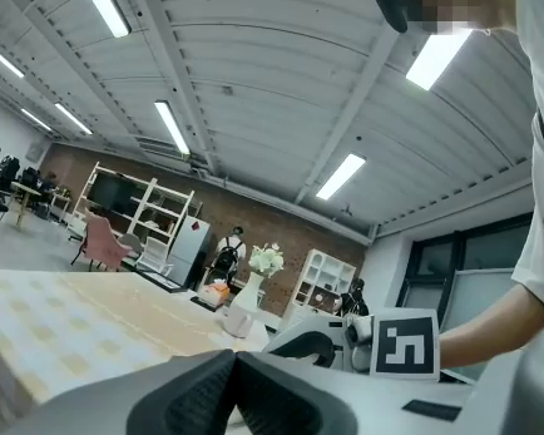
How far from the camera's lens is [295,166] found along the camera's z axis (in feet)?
10.742

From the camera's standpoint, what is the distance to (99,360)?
0.140 m

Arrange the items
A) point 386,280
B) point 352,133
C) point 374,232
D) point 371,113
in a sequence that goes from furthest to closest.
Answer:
point 374,232 > point 386,280 > point 352,133 > point 371,113

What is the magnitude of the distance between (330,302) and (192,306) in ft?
12.000

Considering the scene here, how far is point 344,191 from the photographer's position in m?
3.361

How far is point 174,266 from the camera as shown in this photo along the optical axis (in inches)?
119.46

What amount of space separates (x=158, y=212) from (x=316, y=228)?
3448 mm

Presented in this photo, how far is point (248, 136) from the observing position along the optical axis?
9.579 feet

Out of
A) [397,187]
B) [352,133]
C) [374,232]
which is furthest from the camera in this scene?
[374,232]

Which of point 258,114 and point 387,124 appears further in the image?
point 258,114

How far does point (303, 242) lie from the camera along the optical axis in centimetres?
406.4

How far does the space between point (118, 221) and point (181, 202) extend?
150.3cm

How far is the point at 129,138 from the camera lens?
358.1 centimetres

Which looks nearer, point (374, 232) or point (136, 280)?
point (136, 280)

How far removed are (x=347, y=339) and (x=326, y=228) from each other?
13.746ft

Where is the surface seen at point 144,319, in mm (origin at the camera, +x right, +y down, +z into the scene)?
(-284, 225, 322)

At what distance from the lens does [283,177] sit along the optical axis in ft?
12.168

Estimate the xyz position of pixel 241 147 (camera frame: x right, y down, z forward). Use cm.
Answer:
(-49.9, -123.1, 324.9)

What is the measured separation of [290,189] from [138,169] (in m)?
3.716

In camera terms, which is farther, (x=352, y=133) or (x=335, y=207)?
(x=335, y=207)

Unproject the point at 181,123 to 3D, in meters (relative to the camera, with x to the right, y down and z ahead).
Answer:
(-1.490, -1.703, 2.966)

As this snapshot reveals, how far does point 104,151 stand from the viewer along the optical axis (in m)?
3.948

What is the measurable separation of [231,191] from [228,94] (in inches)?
87.35
